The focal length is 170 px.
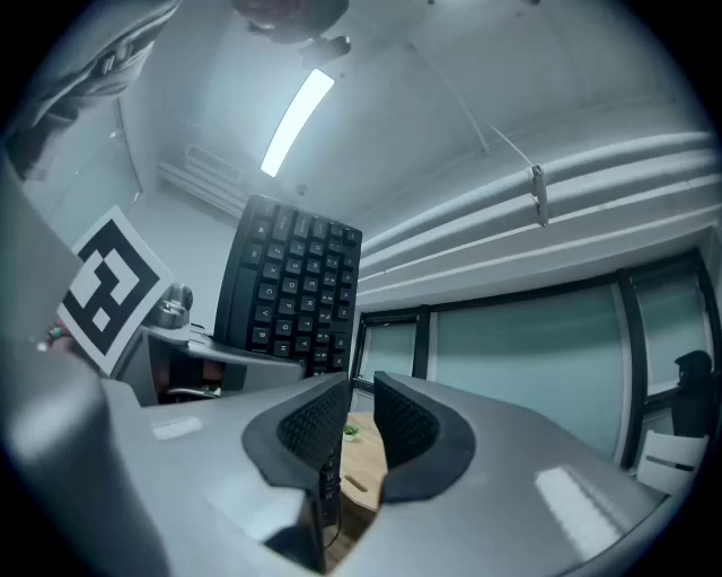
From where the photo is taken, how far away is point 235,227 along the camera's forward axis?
227.2 cm

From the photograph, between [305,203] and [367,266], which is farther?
[305,203]

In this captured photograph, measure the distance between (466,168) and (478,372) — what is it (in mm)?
1829

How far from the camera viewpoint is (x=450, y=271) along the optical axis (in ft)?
4.076

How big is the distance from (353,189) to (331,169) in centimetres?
37.9

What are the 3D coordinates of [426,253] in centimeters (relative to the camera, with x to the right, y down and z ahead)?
(47.4, -26.1, 115.8)

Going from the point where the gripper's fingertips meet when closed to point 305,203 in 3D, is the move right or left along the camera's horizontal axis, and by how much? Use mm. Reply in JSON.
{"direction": "left", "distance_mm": 794}

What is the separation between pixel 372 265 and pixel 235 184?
216.0cm

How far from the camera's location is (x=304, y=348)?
152mm

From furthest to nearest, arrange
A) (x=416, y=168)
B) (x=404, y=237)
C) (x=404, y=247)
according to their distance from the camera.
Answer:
(x=416, y=168) → (x=404, y=247) → (x=404, y=237)

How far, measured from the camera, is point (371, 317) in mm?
2116

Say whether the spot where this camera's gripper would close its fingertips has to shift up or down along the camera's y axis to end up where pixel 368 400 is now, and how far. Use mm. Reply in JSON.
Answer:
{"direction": "down", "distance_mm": 1215}

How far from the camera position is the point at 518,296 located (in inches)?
39.80

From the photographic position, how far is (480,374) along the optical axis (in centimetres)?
106.5

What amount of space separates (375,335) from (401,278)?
84.3 centimetres

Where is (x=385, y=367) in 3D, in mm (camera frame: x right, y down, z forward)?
(271, 868, 1770)

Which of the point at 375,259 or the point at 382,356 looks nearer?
the point at 375,259

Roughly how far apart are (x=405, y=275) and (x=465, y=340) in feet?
2.534

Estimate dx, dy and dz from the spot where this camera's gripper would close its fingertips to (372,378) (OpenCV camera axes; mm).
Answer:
(148, 979, 1737)

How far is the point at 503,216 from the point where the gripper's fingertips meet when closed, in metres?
1.100

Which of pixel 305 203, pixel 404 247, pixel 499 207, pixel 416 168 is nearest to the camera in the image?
pixel 499 207

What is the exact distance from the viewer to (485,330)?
1.160m

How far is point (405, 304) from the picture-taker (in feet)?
5.486

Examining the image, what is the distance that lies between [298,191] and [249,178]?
0.740m

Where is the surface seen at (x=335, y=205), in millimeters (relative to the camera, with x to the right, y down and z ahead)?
(-354, -1187, 2251)

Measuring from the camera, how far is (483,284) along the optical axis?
101.5 centimetres
